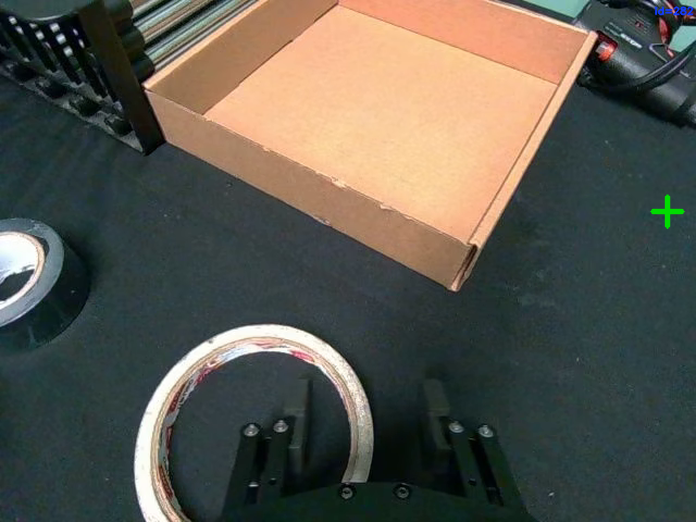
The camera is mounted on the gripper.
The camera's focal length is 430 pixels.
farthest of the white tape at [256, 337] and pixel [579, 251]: pixel [579, 251]
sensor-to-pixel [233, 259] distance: 22.0 centimeters
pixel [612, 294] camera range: 21.4 centimeters
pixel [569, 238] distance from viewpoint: 23.2 centimeters
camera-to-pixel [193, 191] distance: 24.3 centimeters
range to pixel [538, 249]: 22.8 centimeters
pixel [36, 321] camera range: 18.2 centimeters
